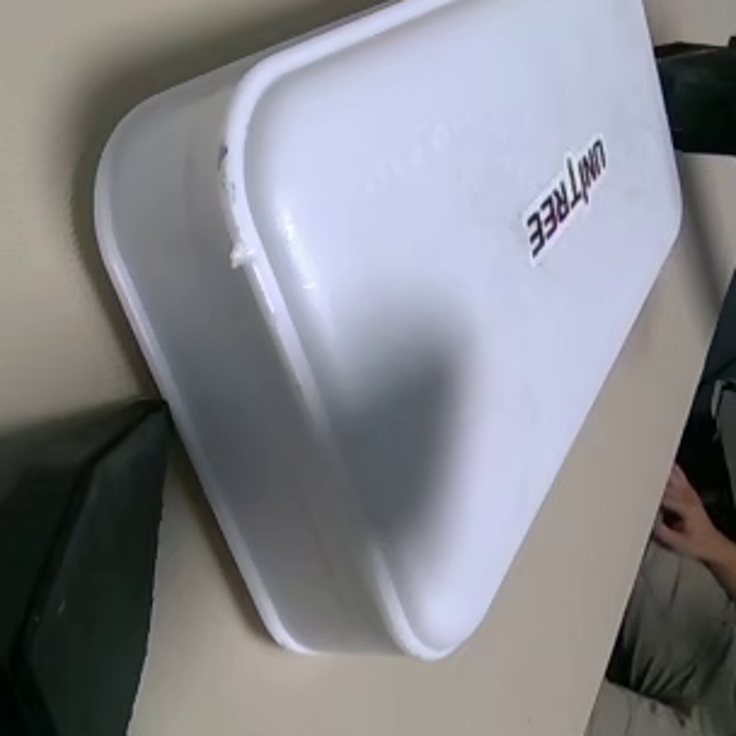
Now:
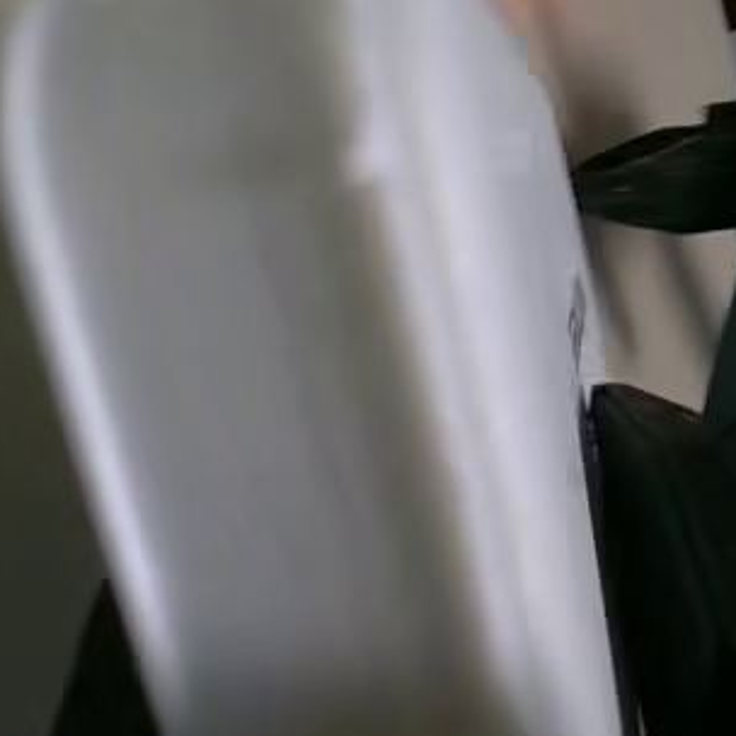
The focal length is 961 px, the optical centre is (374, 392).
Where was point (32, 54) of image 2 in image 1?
moved
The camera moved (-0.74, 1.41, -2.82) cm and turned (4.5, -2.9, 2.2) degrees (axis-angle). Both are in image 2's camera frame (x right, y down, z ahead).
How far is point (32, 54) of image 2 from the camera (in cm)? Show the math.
Match in image 1: it moved, so can't triangulate
Depth by eye: about 7.2 cm
